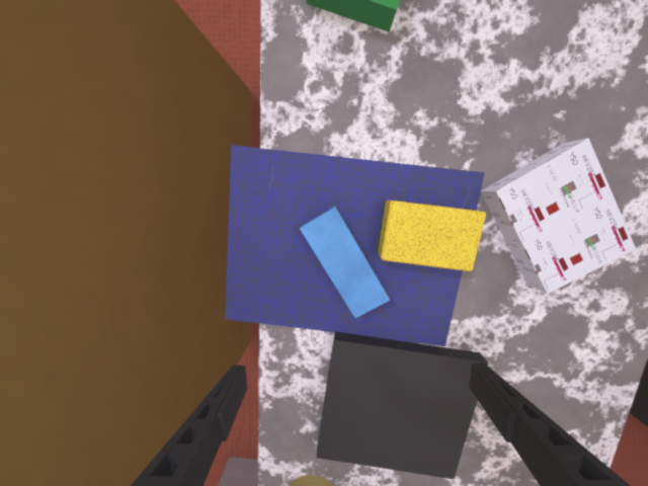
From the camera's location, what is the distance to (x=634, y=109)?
30.7 centimetres

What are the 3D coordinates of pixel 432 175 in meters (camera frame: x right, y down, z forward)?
(0.142, -0.088, 0.333)

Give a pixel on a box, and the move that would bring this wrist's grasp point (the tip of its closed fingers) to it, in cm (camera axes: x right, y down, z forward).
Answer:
(397, 405), offset (9.3, 17.7, 25.4)

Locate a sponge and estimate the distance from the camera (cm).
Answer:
(429,235), 31.0 cm

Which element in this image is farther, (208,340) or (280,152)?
(208,340)

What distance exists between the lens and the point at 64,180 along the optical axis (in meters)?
0.364

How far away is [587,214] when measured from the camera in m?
0.300

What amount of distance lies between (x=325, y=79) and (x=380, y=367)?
39.2 cm

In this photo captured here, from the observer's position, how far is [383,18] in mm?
285

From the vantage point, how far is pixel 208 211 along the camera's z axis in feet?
2.563

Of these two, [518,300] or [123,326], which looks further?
[123,326]

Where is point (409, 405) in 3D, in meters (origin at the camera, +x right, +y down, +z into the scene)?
(0.126, 0.239, 0.373)

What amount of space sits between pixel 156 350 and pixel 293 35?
0.668m

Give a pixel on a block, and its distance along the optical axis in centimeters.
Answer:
(344, 261), 32.3 centimeters

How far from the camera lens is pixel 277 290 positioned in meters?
0.374

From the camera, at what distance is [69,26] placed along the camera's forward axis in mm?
358

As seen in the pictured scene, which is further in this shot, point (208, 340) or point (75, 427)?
point (208, 340)

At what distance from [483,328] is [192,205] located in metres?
0.712

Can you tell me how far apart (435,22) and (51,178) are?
534 mm

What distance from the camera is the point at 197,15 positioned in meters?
1.036
